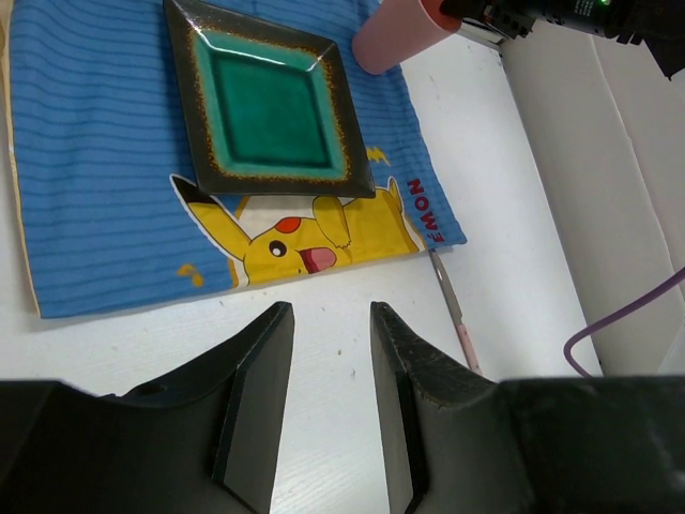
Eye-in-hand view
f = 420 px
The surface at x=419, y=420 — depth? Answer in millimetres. It's roughly 57 mm from the lens.
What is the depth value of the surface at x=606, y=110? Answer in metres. The camera is 0.769 m from the surface at x=606, y=110.
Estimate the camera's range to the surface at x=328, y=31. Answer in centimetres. 51.8 cm or so.
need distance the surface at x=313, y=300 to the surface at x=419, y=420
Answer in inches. About 14.5 in apart.
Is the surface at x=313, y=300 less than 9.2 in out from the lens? No
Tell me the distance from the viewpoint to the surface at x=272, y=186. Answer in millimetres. Around 408 mm.
